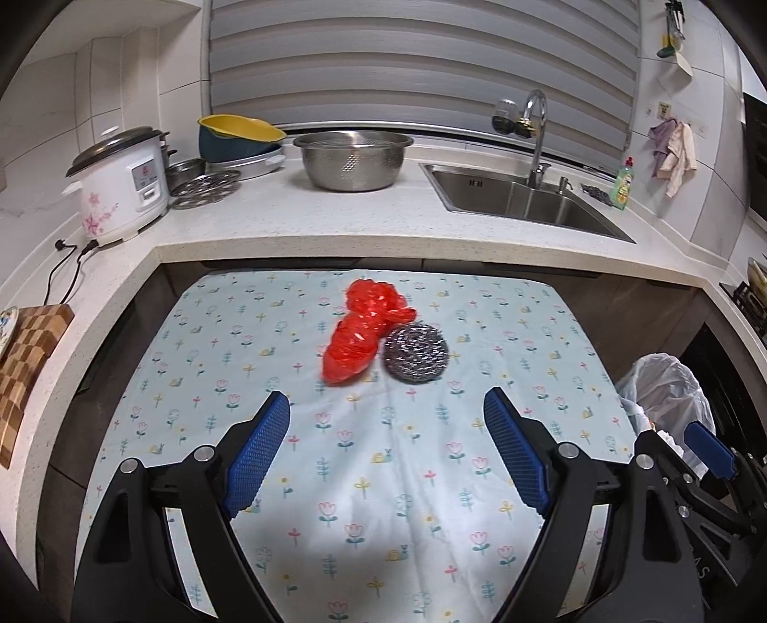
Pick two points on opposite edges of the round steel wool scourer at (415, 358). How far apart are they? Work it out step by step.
True size ~ 7.6 cm
Endpoints: (415, 320), (415, 384)
Apparent size = 384 - 320 = 64 px
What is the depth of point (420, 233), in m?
0.458
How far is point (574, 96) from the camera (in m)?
0.712
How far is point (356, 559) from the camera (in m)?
0.179
